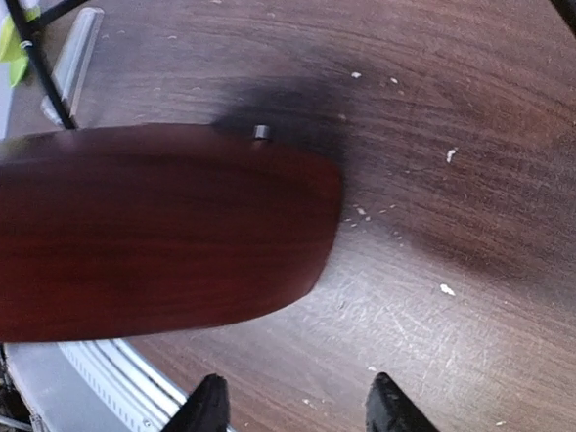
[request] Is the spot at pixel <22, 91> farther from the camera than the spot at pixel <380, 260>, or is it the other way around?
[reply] spot at pixel <22, 91>
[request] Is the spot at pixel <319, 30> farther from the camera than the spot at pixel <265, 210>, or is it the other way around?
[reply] spot at pixel <319, 30>
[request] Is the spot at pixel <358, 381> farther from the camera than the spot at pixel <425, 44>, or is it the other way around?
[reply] spot at pixel <358, 381>
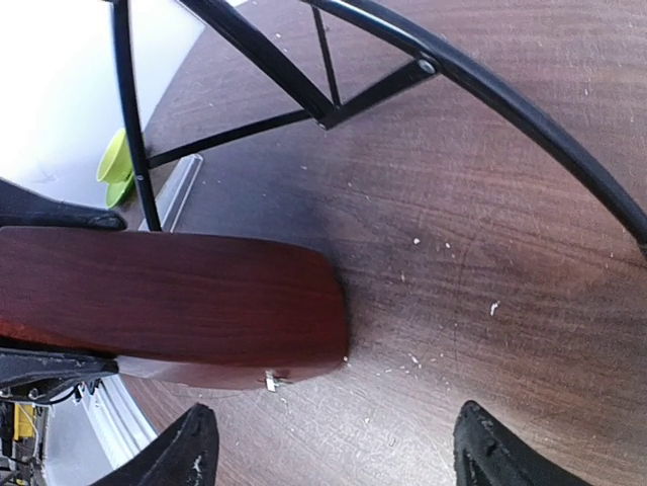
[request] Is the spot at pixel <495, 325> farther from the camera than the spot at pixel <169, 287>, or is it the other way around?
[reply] spot at pixel <495, 325>
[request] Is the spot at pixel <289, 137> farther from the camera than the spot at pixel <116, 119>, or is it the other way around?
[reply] spot at pixel <116, 119>
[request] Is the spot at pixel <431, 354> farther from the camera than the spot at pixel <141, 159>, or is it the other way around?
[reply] spot at pixel <141, 159>
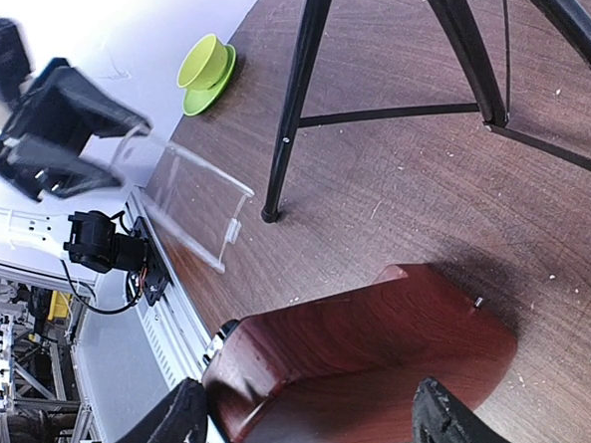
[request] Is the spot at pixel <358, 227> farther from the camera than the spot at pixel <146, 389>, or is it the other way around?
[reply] spot at pixel <146, 389>
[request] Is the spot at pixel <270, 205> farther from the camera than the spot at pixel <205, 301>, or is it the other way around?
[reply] spot at pixel <205, 301>
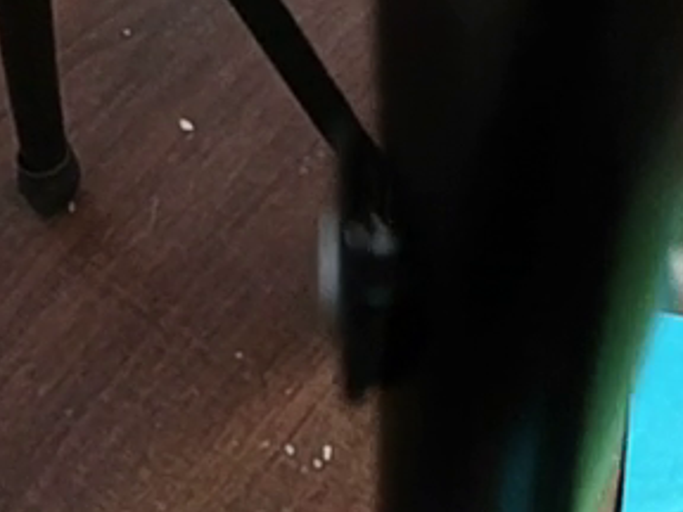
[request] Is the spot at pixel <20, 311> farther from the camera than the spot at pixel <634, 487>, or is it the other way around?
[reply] spot at pixel <20, 311>
